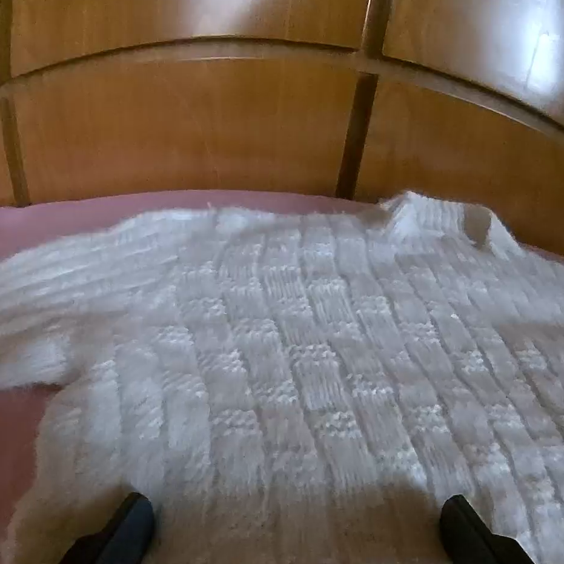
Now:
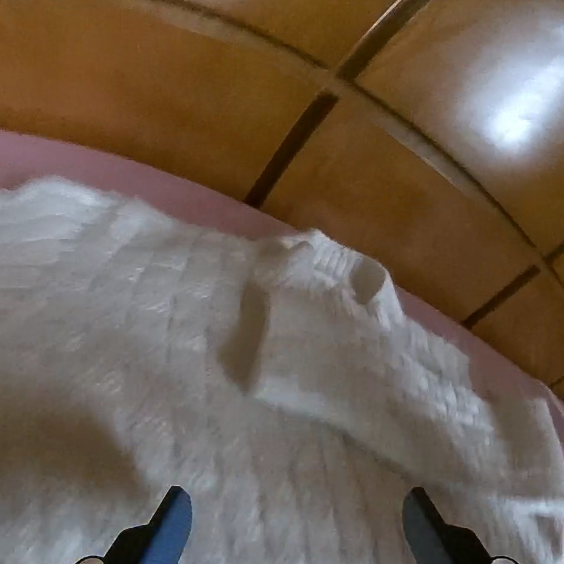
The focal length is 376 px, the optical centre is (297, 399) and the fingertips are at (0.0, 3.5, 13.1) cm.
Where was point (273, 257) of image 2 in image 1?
[380, 220]
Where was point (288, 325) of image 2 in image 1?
[415, 271]
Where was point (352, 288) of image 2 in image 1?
[465, 235]
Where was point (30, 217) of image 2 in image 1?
[135, 238]
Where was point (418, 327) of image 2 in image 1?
[539, 258]
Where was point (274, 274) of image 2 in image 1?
[385, 230]
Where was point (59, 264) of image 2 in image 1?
[179, 259]
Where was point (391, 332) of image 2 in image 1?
[512, 265]
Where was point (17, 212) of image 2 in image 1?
[121, 238]
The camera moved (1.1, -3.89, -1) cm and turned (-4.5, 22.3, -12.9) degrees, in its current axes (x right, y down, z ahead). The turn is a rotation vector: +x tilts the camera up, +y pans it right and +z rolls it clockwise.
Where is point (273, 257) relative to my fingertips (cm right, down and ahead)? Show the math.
Match in image 1: (380, 220)
Lens distortion: too large to triangulate
Estimated depth ≈ 25.7 cm
Right of the camera ≈ -1.7 cm
Down from the camera ≈ -10.2 cm
Offset = (right, down, depth) − fingertips = (-1.7, -10.2, 25.7) − (0.0, 3.5, 13.1) = (-1.7, -13.7, 12.6) cm
Would the fingertips close on that exact spot? no
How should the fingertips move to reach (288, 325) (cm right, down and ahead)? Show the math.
Match in image 1: (415, 271)
Lens distortion: too large to triangulate
Estimated depth ≈ 22.5 cm
Right of the camera = (x − centre x) × depth / focal length = (288 − 297) × 22.5 / 376 = -0.5 cm
Down from the camera = (y − centre y) × depth / focal length = (325 − 399) × 22.5 / 376 = -4.4 cm
Offset = (right, down, depth) − fingertips = (-0.5, -4.4, 22.5) − (0.0, 3.5, 13.1) = (-0.5, -7.9, 9.4) cm
Would the fingertips close on that exact spot? no
